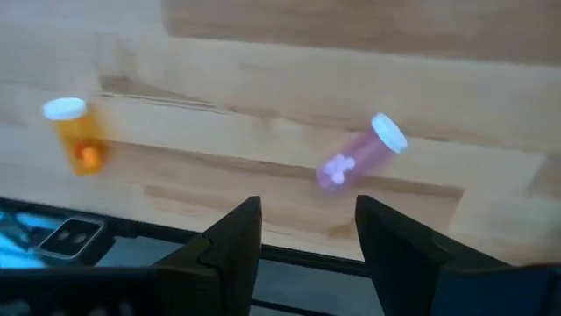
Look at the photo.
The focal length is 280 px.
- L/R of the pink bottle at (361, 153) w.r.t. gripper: Right.
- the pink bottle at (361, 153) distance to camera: 211 millimetres.
